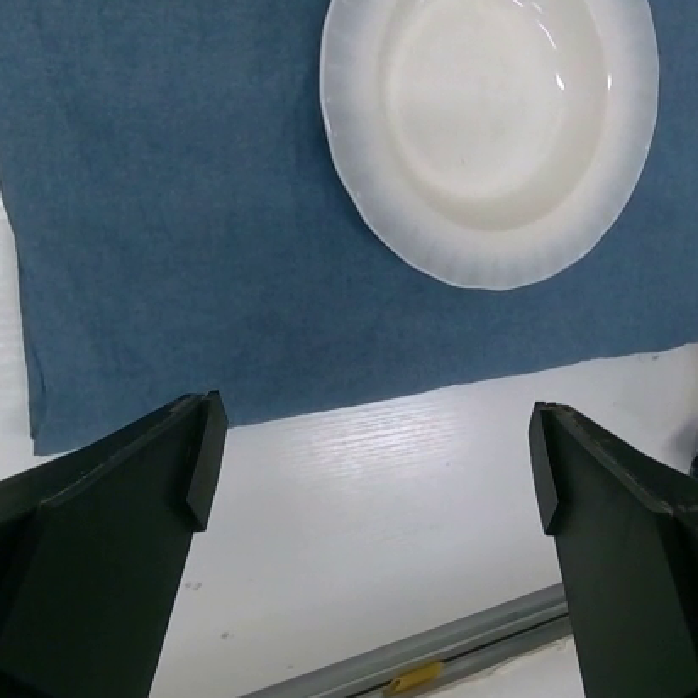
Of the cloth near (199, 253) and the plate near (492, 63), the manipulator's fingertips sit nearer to the cloth.
